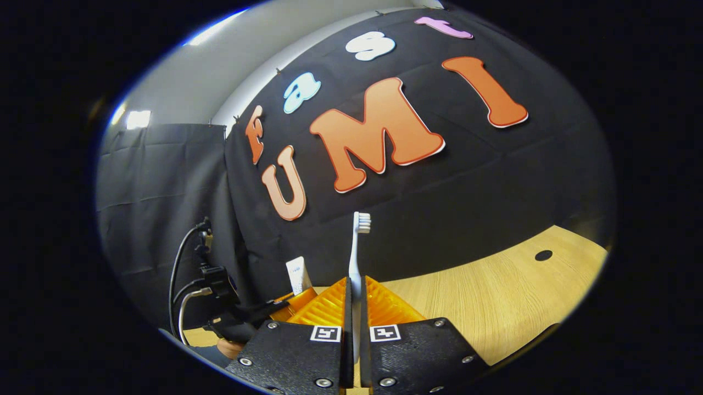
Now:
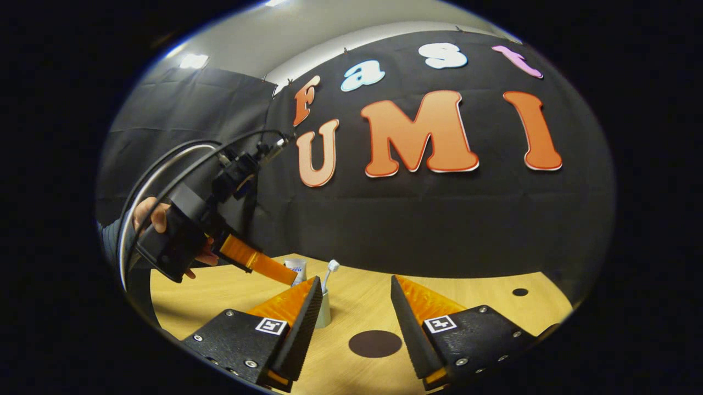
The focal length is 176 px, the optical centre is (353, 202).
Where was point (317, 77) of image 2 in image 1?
[259, 106]
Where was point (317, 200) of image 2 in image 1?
[302, 231]
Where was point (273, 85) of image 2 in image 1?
[222, 127]
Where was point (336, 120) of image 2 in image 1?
[290, 146]
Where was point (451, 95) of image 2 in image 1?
[390, 82]
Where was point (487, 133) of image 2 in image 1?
[441, 109]
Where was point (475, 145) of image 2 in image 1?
[434, 124]
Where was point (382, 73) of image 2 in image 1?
[318, 83]
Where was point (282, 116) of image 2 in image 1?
[240, 157]
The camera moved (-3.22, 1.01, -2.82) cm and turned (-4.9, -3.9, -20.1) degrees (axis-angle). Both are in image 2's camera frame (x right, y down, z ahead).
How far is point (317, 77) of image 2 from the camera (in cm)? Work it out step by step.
In image 1: (259, 106)
Lens distortion: too large to triangulate
Depth ≈ 75.6 cm
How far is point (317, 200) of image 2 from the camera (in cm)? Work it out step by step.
In image 1: (302, 231)
Lens distortion: small
With the camera's turn undone = (302, 231) rotated by (4.9, 3.9, 20.1) degrees = (311, 199)
Parallax in x = 311 − 317 = -6 px, too small to triangulate
Depth ≈ 76.0 cm
